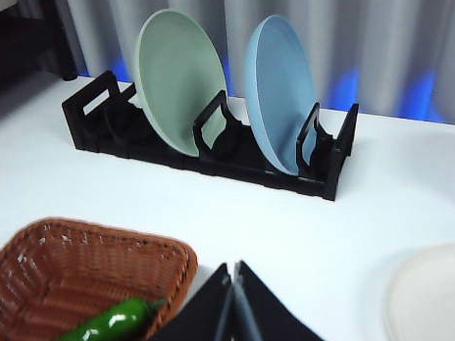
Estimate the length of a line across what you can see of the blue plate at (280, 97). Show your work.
Actual span ≈ 19.1 cm
Edge pixels: (263, 21), (297, 174)
Span in the image = sqrt((297 - 263)^2 + (174 - 21)^2) = 157 px
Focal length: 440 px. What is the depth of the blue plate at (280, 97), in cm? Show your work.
Distance = focal length * actual span / span in the image = 440 * 19.1 / 157 = 53.5 cm
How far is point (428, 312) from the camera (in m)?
0.426
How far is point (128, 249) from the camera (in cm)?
44.4
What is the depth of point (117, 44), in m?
0.834
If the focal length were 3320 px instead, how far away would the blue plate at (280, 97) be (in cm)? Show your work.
Distance = focal length * actual span / span in the image = 3320 * 19.1 / 157 = 403.9 cm
